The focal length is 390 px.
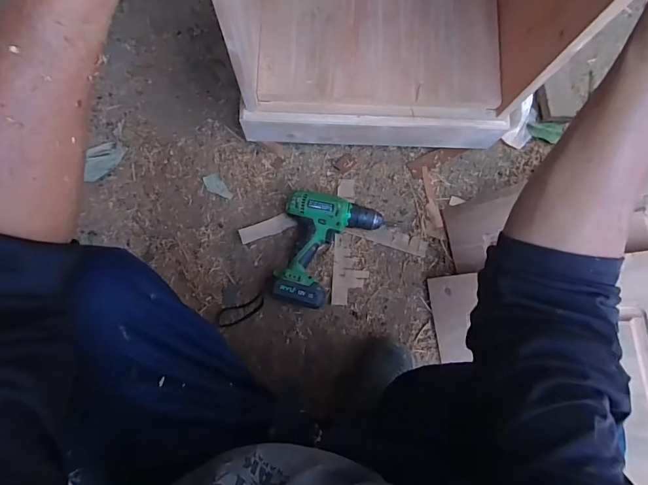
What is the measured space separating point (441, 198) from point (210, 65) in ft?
1.79

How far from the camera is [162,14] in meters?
0.83

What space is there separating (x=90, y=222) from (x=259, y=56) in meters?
0.46

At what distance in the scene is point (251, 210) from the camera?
0.77 metres

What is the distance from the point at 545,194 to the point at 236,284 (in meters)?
0.56

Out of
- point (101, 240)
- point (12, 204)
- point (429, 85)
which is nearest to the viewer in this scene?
point (12, 204)

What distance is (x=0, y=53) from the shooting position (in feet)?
0.70

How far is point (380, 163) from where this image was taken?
800 millimetres

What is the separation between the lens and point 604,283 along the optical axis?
1.000 feet

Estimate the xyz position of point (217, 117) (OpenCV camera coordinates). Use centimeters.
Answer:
(-21.7, -25.5, 79.9)

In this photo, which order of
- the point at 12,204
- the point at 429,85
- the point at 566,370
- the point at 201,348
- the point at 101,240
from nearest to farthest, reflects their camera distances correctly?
the point at 12,204 < the point at 566,370 < the point at 201,348 < the point at 429,85 < the point at 101,240

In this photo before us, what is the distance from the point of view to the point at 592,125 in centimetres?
29.5

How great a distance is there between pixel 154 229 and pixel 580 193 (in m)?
0.70

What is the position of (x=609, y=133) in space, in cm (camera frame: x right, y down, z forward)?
(21.0, -8.0, 28.7)

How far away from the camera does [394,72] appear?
676 millimetres

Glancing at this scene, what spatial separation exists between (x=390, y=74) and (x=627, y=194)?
1.548 ft

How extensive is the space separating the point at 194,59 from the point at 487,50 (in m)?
0.57

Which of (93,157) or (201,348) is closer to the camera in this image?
(201,348)

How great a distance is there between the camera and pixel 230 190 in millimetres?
782

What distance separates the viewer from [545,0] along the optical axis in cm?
56.4

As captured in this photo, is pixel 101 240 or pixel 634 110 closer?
pixel 634 110

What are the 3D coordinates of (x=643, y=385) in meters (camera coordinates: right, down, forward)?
(0.411, 0.185, 0.503)

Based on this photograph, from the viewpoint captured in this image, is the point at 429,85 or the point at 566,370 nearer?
the point at 566,370
